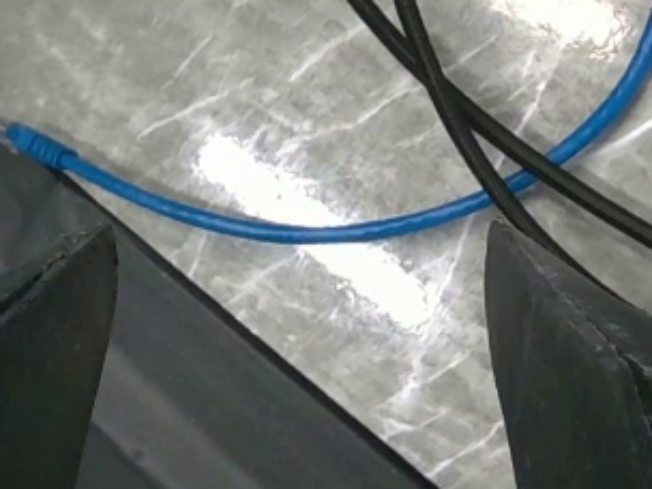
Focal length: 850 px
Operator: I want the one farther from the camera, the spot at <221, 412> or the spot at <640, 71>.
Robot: spot at <221, 412>
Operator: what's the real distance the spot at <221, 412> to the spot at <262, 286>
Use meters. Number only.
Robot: 0.047
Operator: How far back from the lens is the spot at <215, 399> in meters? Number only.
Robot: 0.308
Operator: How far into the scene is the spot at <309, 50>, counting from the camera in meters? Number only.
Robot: 0.296
